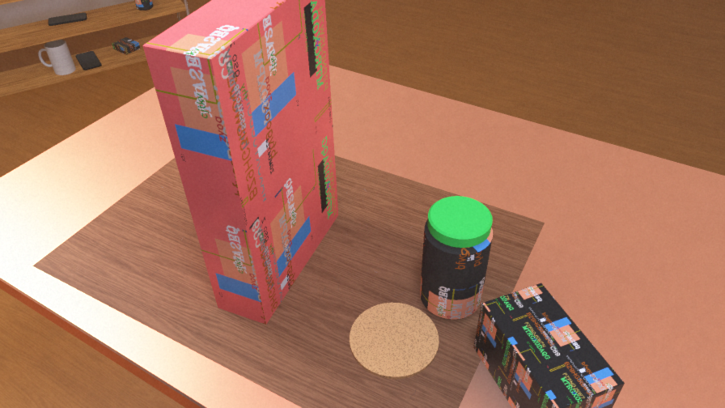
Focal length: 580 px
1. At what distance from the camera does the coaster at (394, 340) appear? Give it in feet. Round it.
about 2 feet
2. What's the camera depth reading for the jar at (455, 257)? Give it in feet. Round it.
about 2 feet
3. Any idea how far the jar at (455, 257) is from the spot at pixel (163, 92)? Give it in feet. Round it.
about 1 foot
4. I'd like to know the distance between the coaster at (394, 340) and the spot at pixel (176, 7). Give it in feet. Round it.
about 7 feet
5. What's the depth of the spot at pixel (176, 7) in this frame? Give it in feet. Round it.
about 8 feet
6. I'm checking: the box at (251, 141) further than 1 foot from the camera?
yes
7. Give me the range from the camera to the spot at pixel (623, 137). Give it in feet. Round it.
about 6 feet
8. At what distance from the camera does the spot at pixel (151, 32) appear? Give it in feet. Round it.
about 9 feet
